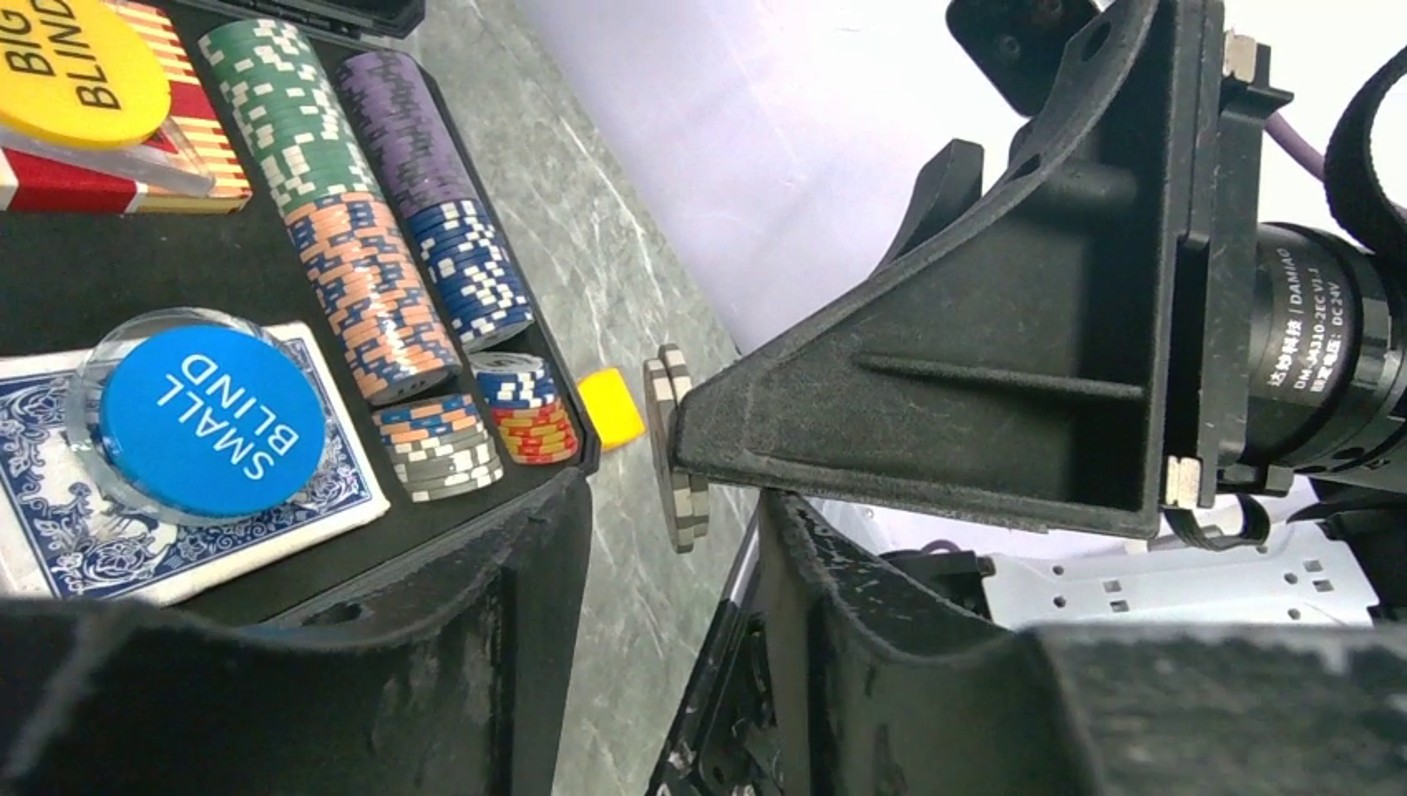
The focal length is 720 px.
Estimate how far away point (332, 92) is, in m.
0.26
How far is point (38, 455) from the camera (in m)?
0.16
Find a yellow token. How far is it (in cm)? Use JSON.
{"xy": [85, 90], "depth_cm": 17.8}
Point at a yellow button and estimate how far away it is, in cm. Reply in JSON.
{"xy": [613, 413], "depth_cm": 40.1}
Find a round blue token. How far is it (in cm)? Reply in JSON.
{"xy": [213, 407], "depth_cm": 17.7}
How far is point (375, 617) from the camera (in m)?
0.07
